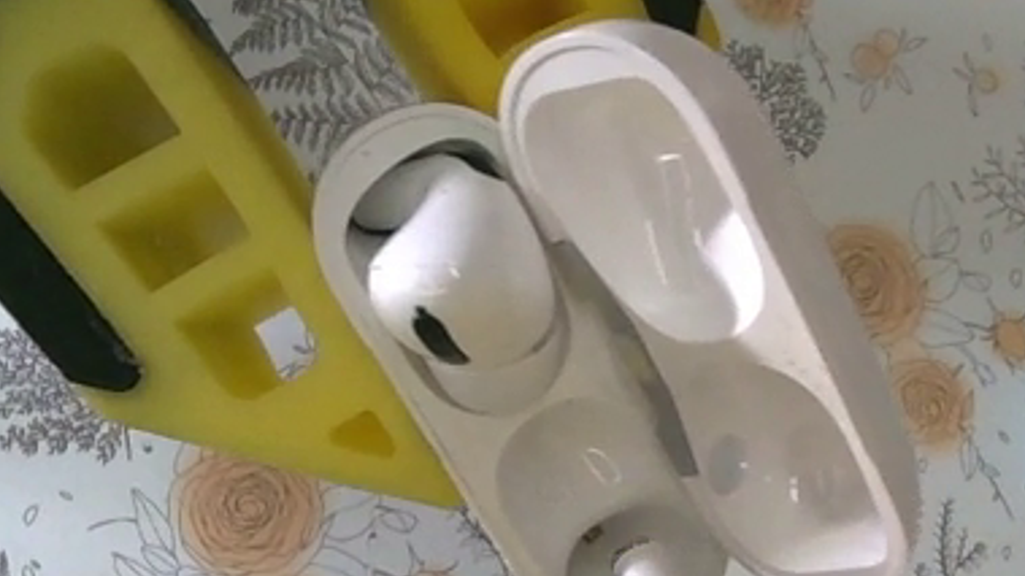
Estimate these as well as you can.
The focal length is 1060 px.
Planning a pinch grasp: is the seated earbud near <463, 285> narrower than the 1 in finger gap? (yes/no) yes
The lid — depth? 3.5 in
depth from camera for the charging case 3.9 in
